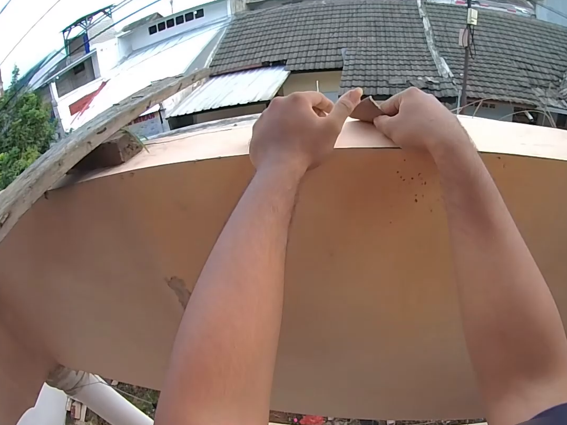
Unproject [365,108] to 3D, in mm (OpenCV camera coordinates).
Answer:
(107, -146, 421)

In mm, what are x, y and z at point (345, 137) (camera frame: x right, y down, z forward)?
(80, -102, 426)

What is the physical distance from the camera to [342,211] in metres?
0.416

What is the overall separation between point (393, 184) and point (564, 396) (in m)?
0.305

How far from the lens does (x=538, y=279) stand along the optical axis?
208mm

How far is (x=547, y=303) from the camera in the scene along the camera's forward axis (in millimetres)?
196

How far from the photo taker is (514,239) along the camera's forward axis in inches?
8.99

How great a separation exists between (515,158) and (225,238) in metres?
0.340

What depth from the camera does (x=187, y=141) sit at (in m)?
0.531

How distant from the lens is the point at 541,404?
0.517ft

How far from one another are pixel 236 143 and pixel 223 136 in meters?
0.070

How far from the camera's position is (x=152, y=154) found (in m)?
0.510

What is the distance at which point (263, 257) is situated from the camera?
264 millimetres

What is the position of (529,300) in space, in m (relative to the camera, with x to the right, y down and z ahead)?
(0.199, 0.070, 0.200)

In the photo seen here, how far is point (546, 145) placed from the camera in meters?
0.328
